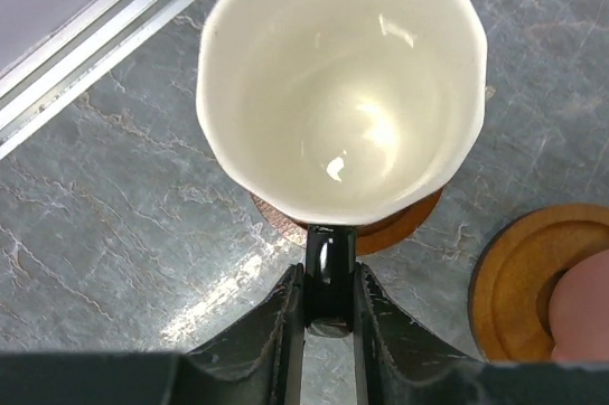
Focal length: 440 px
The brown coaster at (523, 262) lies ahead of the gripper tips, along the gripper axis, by 2.0 inches.
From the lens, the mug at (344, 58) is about 5.9 inches away.
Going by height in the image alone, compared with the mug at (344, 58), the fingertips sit lower.
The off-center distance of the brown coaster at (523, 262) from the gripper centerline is 4.0 inches right.
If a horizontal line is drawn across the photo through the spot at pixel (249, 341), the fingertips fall above it.
